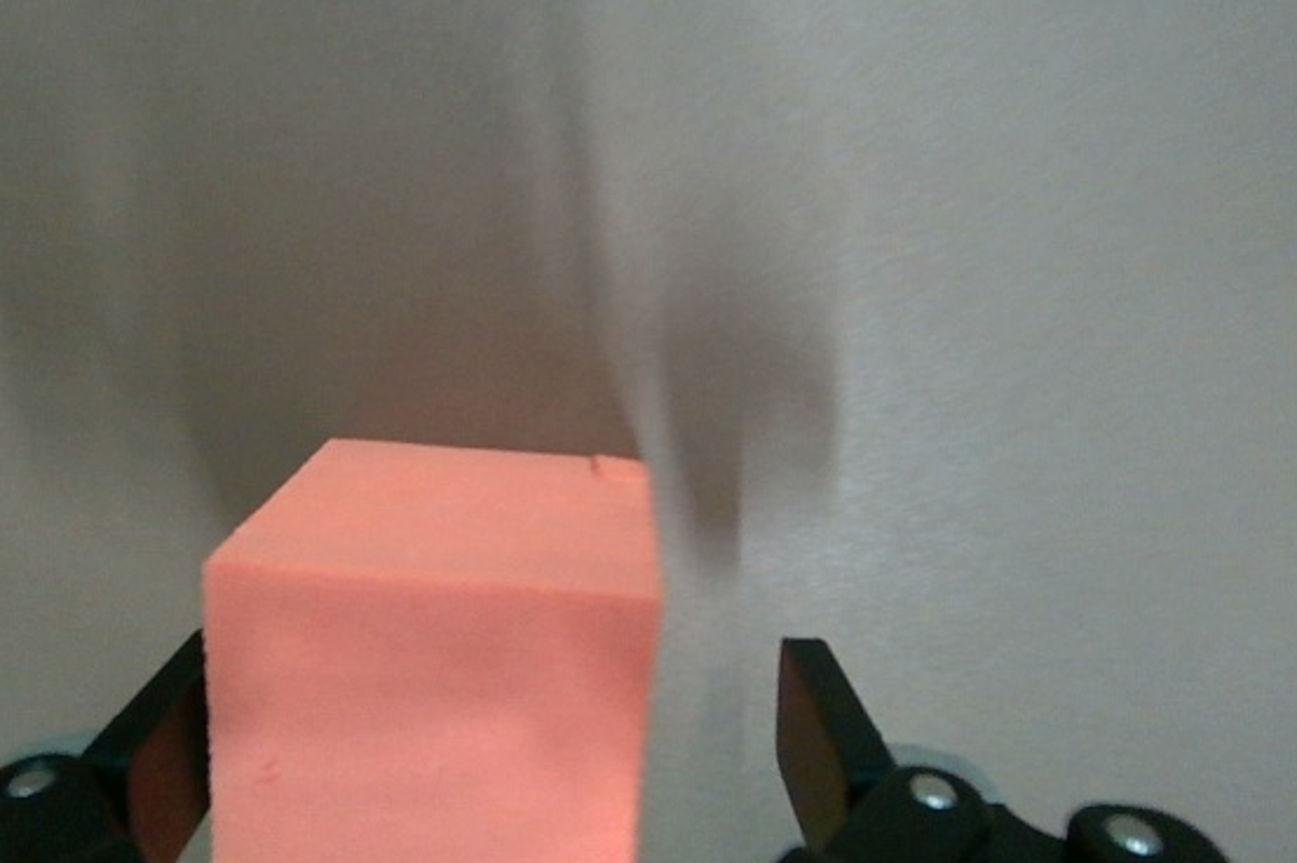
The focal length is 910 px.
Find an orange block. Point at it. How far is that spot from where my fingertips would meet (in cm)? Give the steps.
Where the fingertips would meet: at (513, 684), depth ≈ 16.4 cm
Orange block: at (430, 617), depth ≈ 11.4 cm
Ahead = object depth - fingertip depth = 11.4 - 16.4 = -5.0 cm
Right of the fingertips ≈ -0.7 cm
Down from the fingertips ≈ -2.7 cm
Distance = √(ahead² + right² + down²) = √((-5.0)² + (-0.7)² + (-2.7)²) = 5.7 cm
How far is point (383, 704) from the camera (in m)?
0.12
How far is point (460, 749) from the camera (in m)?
0.12
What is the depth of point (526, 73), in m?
0.16
